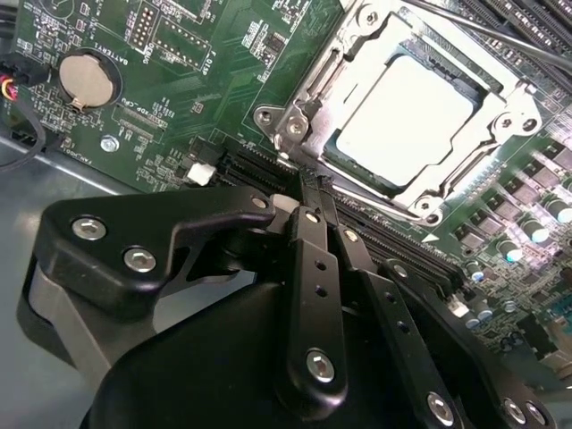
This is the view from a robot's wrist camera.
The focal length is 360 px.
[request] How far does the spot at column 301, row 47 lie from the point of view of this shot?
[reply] 13cm
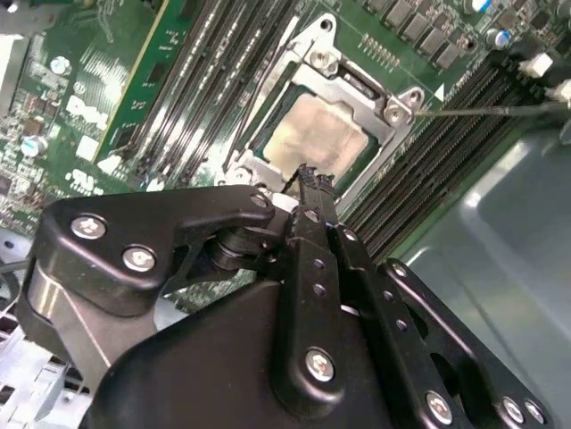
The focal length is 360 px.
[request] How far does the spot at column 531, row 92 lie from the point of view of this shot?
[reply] 17cm
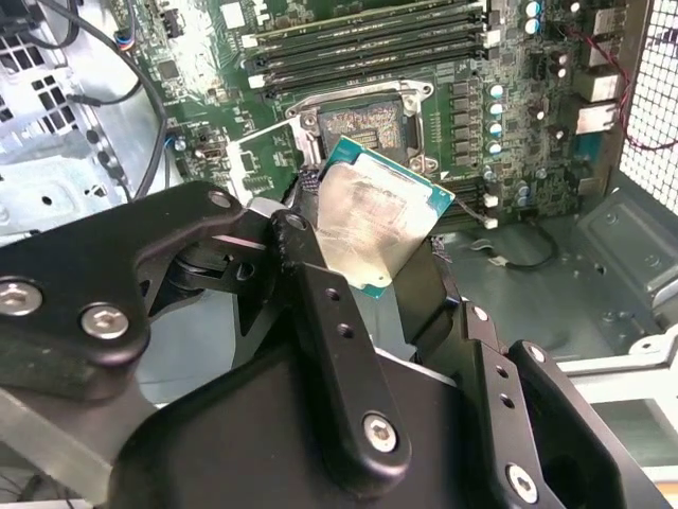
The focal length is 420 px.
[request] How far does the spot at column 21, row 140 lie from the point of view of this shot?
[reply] 25cm
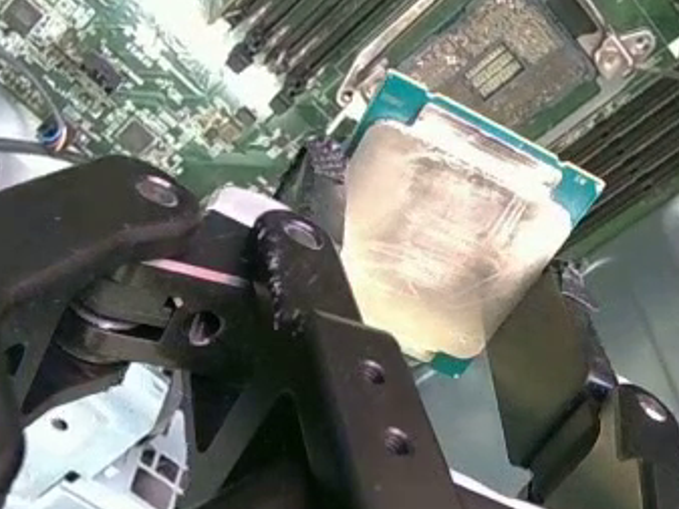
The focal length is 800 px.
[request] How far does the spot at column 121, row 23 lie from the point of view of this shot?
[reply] 30cm
